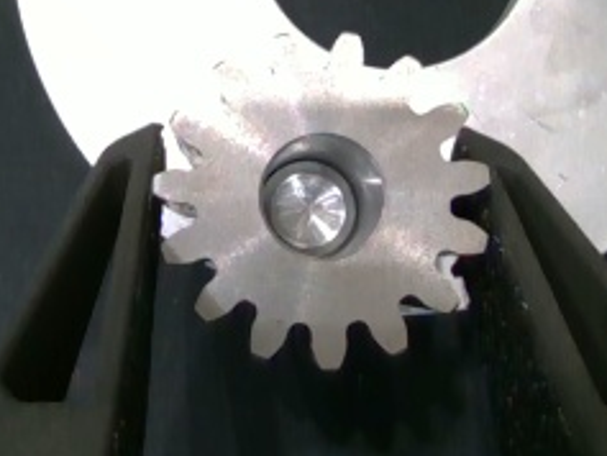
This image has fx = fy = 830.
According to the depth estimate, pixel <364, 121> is ten centimetres from the camera.
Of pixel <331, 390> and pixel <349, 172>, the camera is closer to pixel <349, 172>.
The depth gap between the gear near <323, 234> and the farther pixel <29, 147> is four centimetres.
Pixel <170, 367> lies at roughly fifteen centimetres from the camera.
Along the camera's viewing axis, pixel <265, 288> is ten centimetres out.
